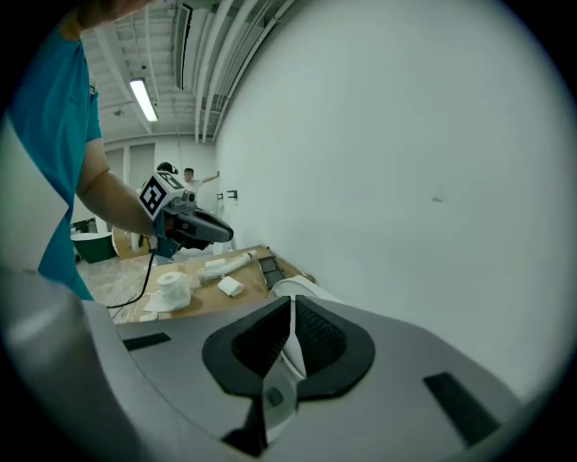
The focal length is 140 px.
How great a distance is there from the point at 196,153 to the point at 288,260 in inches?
151.04

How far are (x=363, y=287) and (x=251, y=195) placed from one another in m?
1.079

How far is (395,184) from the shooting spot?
0.308 meters

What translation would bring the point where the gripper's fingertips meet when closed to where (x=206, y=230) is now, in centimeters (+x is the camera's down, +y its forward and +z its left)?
(-5.1, 11.2, 14.3)

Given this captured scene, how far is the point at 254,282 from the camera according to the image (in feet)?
2.034

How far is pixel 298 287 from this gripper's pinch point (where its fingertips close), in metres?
0.278

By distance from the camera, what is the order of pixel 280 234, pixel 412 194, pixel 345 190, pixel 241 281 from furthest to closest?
pixel 280 234 > pixel 241 281 > pixel 345 190 > pixel 412 194

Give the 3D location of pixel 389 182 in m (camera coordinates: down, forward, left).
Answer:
(-0.131, 0.322, -0.275)

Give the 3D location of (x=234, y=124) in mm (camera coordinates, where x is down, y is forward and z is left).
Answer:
(-1398, 1463, 740)

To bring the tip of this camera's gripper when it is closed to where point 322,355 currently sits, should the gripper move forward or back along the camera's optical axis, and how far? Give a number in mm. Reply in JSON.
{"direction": "back", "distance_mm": 41}

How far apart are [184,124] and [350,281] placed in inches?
166.29

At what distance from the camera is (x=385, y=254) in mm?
355

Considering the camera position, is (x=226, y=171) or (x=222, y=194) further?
(x=222, y=194)

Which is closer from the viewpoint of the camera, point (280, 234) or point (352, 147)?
point (352, 147)

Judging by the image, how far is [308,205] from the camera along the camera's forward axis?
23.76 inches

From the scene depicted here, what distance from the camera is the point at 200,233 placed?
0.709 ft

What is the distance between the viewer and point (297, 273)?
0.682 meters

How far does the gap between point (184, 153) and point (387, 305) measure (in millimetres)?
4418

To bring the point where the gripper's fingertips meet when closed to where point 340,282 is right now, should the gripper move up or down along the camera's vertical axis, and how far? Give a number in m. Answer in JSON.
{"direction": "down", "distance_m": 0.160}

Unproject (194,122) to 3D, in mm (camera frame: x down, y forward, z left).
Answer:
(-2488, 2263, 2235)

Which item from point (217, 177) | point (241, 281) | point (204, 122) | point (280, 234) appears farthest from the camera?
point (217, 177)

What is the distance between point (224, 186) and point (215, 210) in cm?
99.7

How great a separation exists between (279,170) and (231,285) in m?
0.664

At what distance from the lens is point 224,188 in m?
2.220

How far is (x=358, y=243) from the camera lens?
0.428m

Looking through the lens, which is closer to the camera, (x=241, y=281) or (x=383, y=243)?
(x=383, y=243)

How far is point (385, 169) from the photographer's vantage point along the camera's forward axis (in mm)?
322
